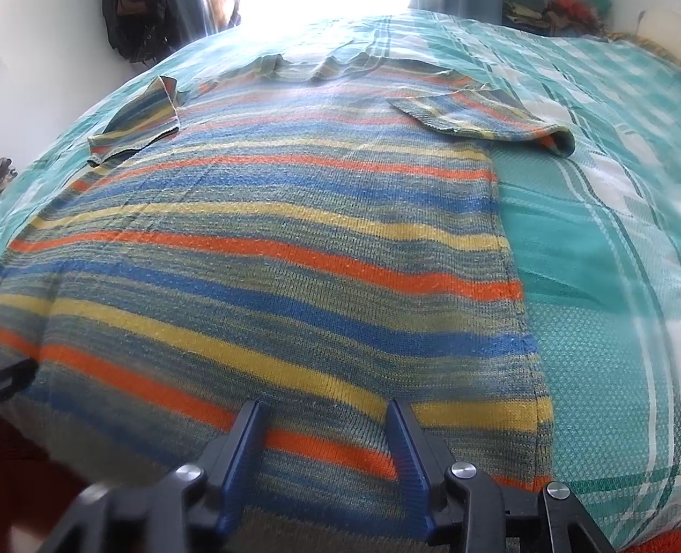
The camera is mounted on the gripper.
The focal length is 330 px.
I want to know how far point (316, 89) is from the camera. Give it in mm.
312 mm
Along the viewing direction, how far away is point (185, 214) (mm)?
170 mm
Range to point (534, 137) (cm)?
21.3 cm
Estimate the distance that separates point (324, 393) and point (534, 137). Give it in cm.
24.5 cm
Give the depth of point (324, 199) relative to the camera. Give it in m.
0.171 m
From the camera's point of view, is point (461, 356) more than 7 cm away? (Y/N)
Y
